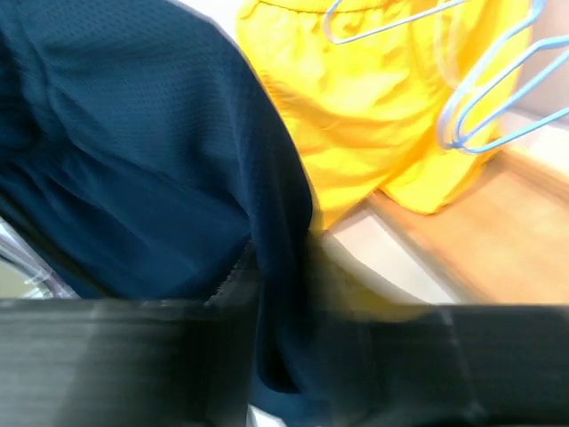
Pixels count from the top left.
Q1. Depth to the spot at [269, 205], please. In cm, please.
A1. roughly 11.1 centimetres

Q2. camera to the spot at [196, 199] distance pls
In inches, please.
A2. roughly 6.0 inches

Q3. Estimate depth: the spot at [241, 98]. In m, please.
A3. roughly 0.106 metres

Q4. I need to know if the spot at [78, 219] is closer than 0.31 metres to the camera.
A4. yep

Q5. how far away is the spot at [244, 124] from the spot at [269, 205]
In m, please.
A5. roughly 0.026 metres

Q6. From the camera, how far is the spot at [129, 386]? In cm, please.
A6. roughly 3.5 centimetres

